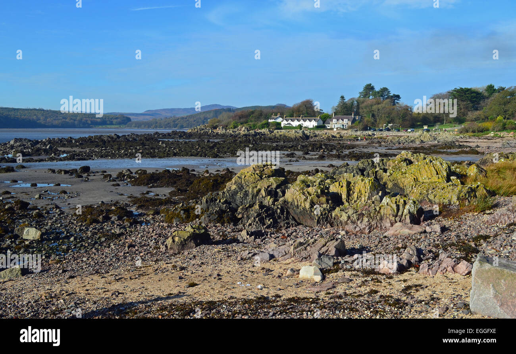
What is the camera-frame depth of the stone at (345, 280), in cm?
711.3
